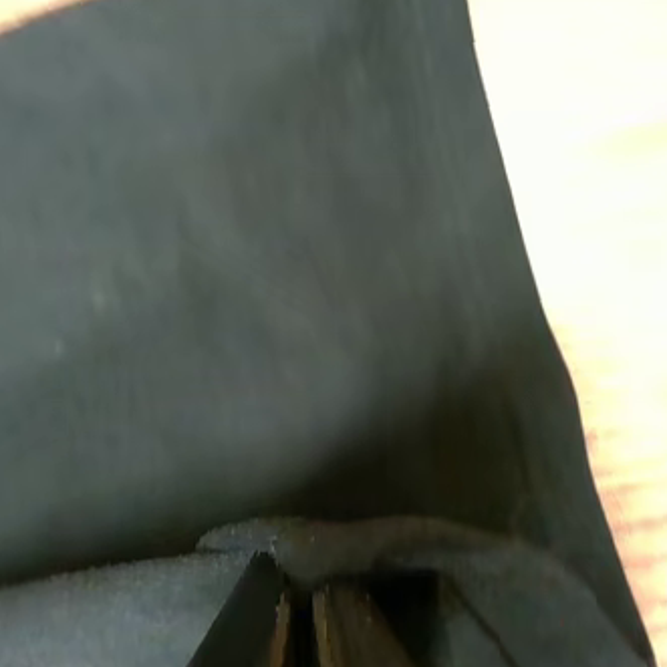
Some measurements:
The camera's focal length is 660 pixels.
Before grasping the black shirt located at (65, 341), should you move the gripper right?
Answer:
no
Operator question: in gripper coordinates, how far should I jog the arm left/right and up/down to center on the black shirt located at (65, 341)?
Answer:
left 8.1 cm; down 2.3 cm
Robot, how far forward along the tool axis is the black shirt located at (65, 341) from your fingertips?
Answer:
about 13.1 cm
